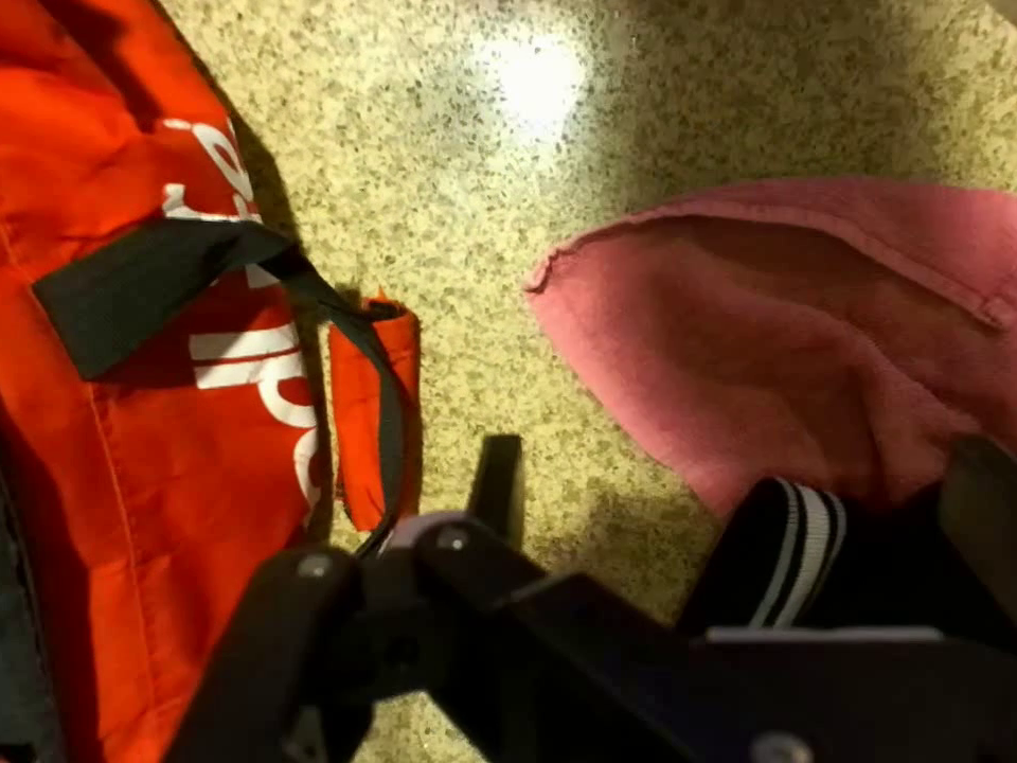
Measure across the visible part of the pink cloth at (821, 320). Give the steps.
True size ≈ 15.0 cm
Endpoints: (801, 180), (846, 495)
Size in the image = √((846 - 801)² + (495 - 180)²) = 318 px
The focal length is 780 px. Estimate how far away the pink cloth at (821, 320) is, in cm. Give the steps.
Distance from the camera = focal length · true size / size in the image = 780 · 15.0 / 318 = 36.8 cm
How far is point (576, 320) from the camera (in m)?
0.370
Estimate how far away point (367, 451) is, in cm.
36.6
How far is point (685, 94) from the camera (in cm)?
35.8
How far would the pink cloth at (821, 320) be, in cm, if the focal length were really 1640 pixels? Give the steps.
Distance from the camera = focal length · true size / size in the image = 1640 · 15.0 / 318 = 77.4 cm
